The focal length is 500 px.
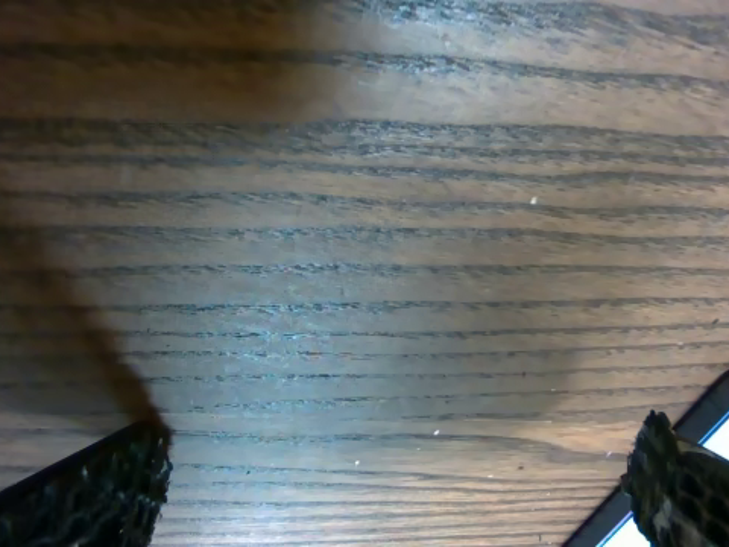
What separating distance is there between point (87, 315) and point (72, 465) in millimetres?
23

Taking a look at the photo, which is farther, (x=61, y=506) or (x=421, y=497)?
(x=421, y=497)

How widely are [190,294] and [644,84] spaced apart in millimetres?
82

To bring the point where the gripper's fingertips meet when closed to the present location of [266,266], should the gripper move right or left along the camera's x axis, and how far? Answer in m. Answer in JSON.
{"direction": "left", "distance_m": 0.023}

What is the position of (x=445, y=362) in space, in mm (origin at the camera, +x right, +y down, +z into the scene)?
(17, 18, 101)

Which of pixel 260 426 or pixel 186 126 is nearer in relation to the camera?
pixel 186 126

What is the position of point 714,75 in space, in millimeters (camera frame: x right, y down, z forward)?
(58, -33, 77)

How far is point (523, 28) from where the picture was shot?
69 millimetres

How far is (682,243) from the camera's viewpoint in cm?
9.5

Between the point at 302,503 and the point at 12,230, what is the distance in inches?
3.26

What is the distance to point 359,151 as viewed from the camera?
7.6cm

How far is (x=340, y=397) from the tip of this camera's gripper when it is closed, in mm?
16

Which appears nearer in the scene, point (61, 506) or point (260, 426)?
point (61, 506)

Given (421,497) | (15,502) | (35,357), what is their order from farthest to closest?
1. (421,497)
2. (35,357)
3. (15,502)

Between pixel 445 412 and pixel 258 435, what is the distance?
0.132 feet

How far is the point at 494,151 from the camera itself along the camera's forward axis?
79 millimetres

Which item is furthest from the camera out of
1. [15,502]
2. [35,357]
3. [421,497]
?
[421,497]

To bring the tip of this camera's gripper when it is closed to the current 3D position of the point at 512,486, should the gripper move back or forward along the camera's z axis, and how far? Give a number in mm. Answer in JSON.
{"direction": "forward", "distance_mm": 34}

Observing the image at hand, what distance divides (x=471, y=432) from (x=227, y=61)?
92mm

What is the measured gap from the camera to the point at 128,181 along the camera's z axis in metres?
0.07

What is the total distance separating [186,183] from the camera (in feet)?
0.24

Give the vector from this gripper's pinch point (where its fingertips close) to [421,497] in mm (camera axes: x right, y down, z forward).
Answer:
(7, 23, 30)

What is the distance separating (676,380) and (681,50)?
0.267 ft

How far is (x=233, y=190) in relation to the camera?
7.6cm

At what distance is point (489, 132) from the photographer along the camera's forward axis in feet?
0.25

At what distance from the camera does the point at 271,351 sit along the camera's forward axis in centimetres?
9.3

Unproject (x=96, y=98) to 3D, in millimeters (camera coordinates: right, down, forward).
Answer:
(-35, -23, 67)
